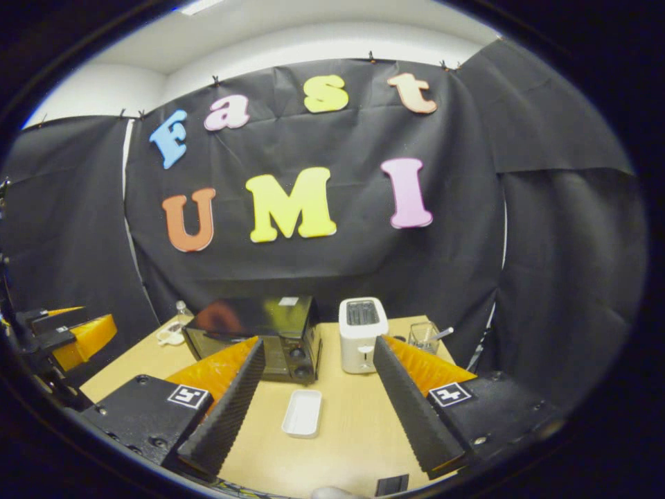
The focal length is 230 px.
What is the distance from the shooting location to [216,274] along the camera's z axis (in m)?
0.92

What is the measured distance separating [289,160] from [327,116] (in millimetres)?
284

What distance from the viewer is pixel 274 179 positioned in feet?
2.82

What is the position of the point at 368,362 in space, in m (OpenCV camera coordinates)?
(0.100, 0.325, 0.496)

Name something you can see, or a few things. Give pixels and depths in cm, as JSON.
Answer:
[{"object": "small white rectangular tray", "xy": [302, 413], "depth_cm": 37.4}, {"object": "white toaster", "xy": [361, 333], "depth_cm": 49.4}]

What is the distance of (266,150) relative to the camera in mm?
836

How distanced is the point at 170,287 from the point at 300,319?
894 mm

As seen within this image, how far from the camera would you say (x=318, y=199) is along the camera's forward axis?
86.2 centimetres

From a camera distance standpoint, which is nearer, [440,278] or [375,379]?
[375,379]

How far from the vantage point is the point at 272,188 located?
86.9cm

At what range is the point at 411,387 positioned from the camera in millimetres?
80

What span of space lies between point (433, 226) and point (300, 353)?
71.1cm

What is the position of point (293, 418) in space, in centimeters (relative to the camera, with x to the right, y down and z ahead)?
(-7.6, 43.4, 35.4)

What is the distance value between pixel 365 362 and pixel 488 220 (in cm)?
80.0

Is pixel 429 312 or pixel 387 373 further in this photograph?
pixel 429 312

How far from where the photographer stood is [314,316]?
611 mm

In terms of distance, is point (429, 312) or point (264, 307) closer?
point (264, 307)

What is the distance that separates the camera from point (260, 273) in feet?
3.00
